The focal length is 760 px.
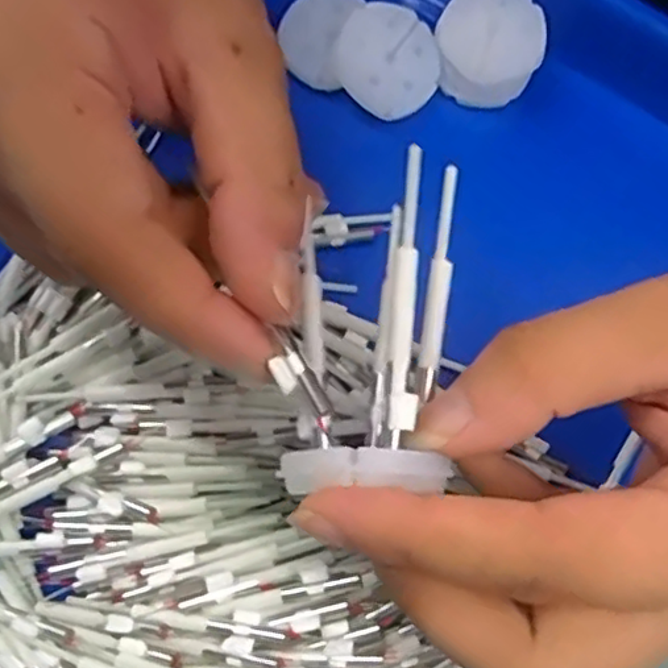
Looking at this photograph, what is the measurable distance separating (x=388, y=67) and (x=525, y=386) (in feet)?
0.554

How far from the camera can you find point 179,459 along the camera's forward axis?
241 mm

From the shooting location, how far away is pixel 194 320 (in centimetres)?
16.4

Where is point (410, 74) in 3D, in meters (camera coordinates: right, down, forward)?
(0.028, -0.090, 0.291)

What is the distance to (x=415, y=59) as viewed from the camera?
0.958 ft

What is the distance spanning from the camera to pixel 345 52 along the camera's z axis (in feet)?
0.939

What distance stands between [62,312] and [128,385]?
3.3cm

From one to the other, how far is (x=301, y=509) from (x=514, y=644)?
0.056m

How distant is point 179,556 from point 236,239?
105 mm

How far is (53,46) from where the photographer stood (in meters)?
0.150

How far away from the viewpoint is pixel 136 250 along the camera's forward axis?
15.6 cm

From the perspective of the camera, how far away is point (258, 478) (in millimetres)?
239

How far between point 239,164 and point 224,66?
2.2cm

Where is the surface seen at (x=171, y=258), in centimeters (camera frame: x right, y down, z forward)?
(-3.3, -1.4, 16.0)

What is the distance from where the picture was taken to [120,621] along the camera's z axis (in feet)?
0.686

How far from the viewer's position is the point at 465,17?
29.4 cm

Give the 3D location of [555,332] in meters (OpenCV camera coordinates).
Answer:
(0.047, 0.001, 0.162)
